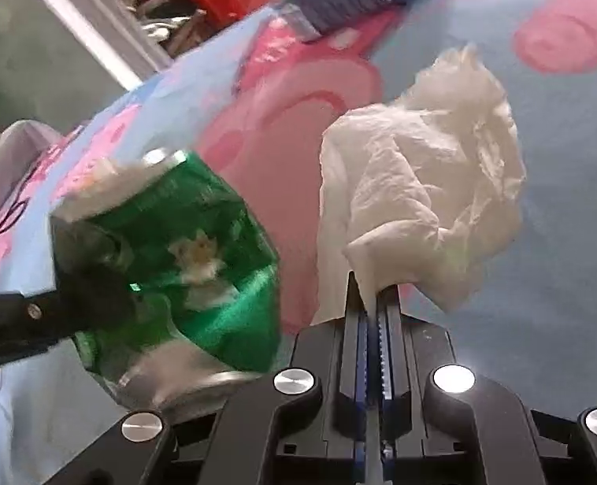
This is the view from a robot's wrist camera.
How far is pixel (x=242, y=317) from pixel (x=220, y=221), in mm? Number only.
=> 38
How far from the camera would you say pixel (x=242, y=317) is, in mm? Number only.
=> 179
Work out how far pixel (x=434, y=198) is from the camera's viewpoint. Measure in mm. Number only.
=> 114
